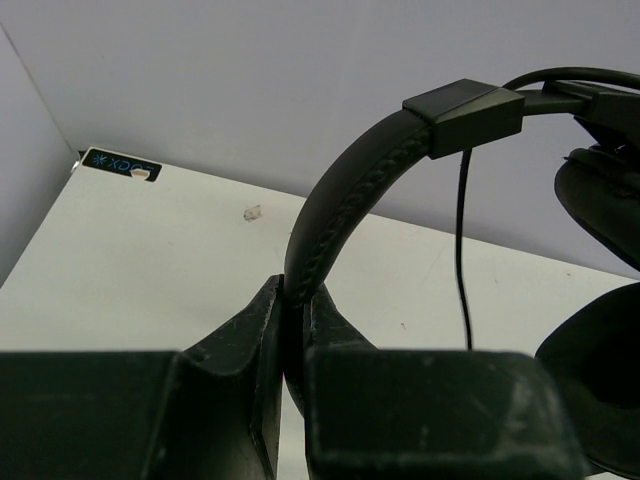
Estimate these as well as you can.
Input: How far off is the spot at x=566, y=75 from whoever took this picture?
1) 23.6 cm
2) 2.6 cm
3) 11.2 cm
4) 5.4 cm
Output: 3)
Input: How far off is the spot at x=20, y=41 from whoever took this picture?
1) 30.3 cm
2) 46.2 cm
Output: 2)
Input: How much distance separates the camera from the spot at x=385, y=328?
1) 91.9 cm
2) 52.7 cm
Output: 2)
